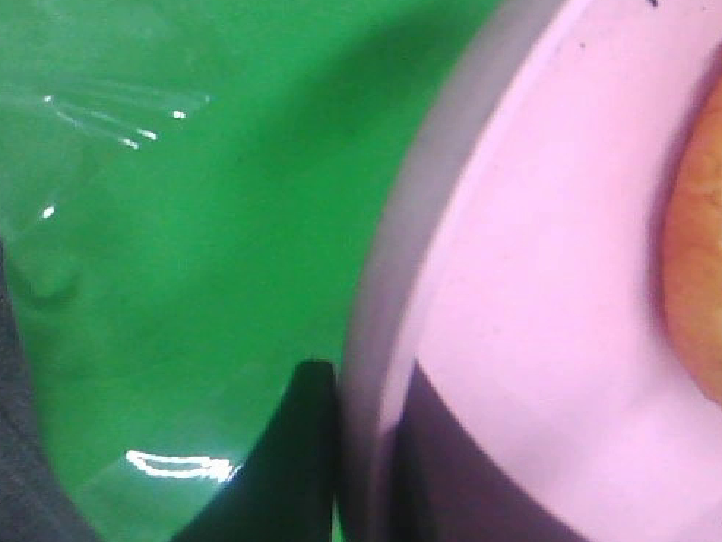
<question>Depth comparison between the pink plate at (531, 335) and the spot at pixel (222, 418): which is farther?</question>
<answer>That would be the spot at pixel (222, 418).</answer>
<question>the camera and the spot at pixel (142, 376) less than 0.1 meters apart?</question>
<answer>No</answer>
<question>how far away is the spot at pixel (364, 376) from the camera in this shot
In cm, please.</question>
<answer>Around 9.4 centimeters.</answer>
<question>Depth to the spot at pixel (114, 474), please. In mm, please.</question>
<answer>I'd estimate 226 millimeters.</answer>
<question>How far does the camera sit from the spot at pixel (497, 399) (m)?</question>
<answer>Estimated at 0.130 meters.</answer>
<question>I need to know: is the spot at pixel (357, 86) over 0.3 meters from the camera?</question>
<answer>No</answer>
